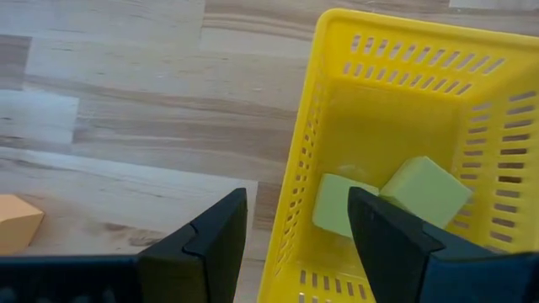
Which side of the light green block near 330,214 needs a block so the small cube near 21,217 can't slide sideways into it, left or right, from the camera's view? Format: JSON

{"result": "left"}

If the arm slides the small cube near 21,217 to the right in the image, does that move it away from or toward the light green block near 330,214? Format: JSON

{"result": "toward"}

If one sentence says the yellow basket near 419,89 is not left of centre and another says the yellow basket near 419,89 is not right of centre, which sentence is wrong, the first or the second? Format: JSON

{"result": "the second"}

